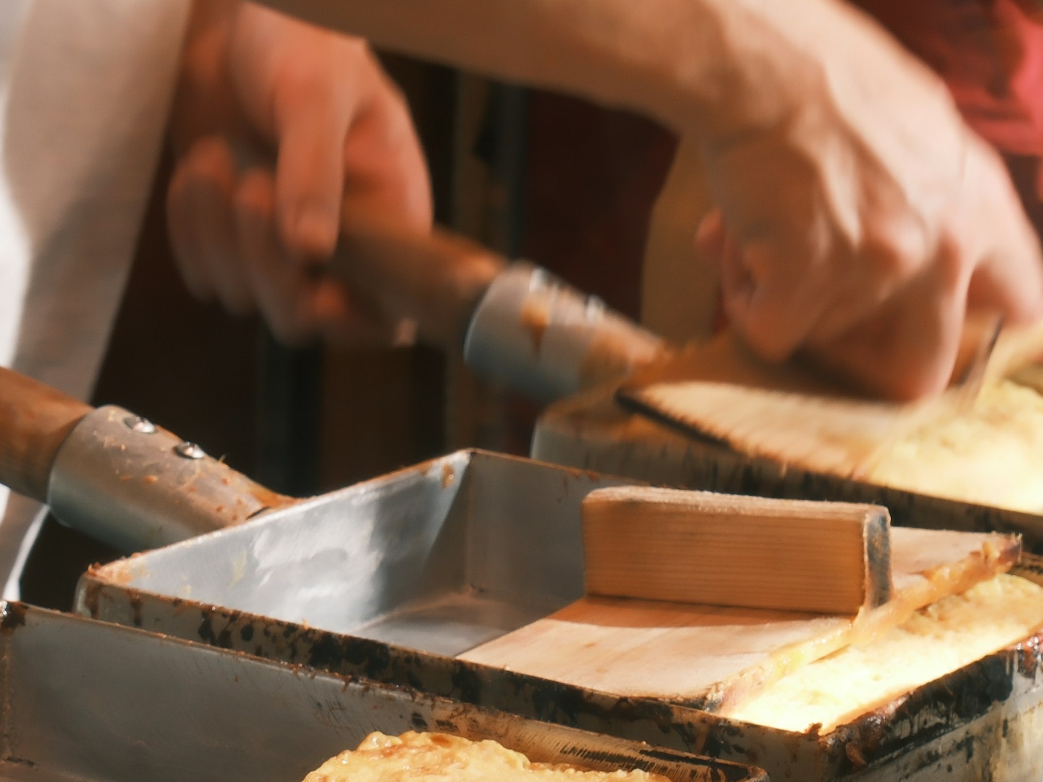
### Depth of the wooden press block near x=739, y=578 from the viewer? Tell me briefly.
The distance between the lens and the wooden press block near x=739, y=578 is 87.3cm.

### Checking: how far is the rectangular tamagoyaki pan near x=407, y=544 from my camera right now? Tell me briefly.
The distance between the lens and the rectangular tamagoyaki pan near x=407, y=544 is 97.5cm.

